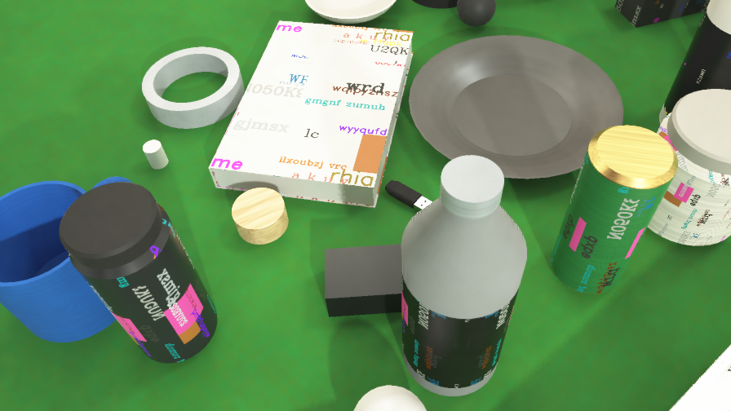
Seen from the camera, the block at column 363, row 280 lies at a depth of 0.45m.
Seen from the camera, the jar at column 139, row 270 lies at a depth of 0.35m.
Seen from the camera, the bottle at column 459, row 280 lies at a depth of 0.31m.
